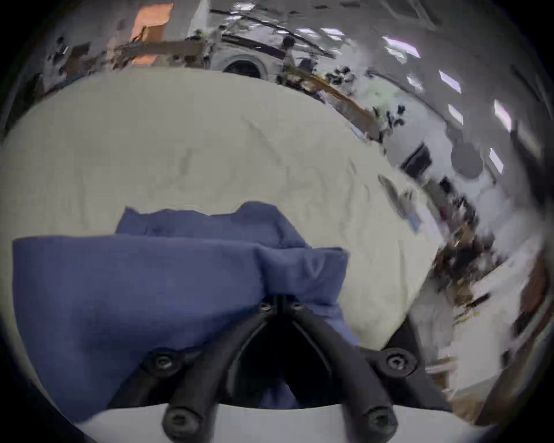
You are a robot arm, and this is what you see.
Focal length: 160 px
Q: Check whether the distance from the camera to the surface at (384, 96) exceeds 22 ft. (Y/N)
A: N.
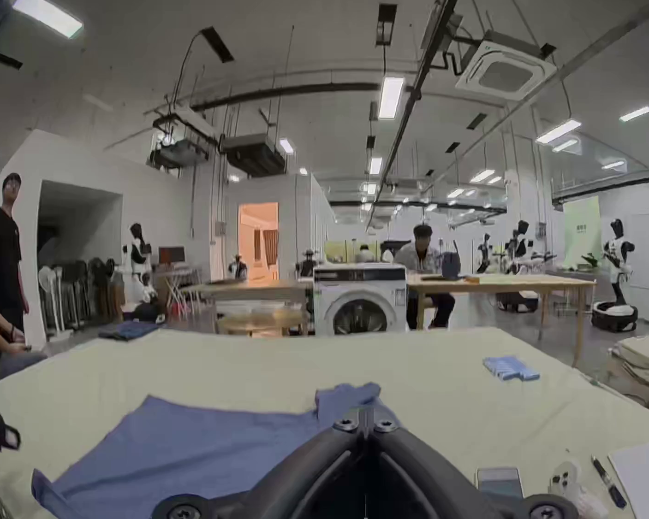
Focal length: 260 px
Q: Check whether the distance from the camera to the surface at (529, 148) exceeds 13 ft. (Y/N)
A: Y.
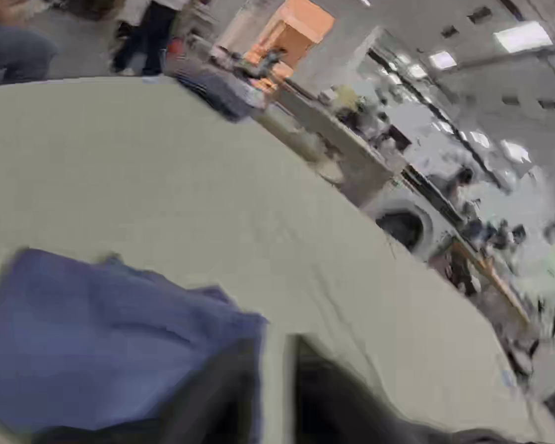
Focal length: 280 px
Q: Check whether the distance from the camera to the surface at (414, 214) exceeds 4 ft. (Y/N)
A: Y.
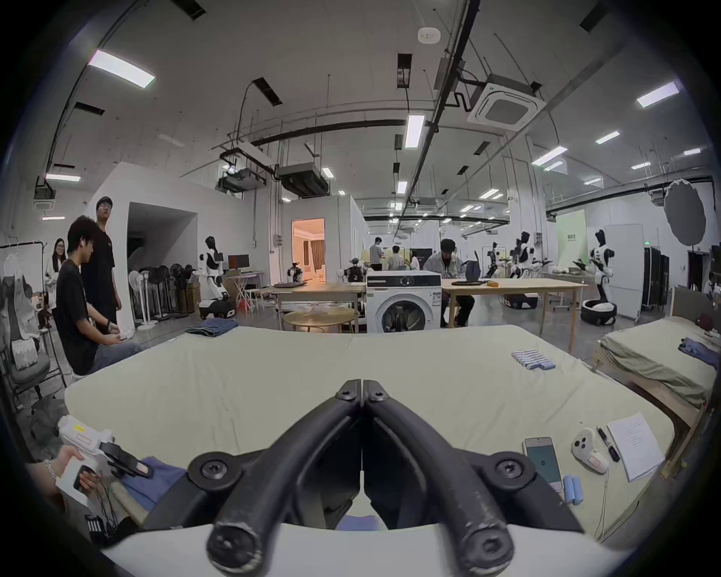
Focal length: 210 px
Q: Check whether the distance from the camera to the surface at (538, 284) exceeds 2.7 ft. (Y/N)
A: Y.
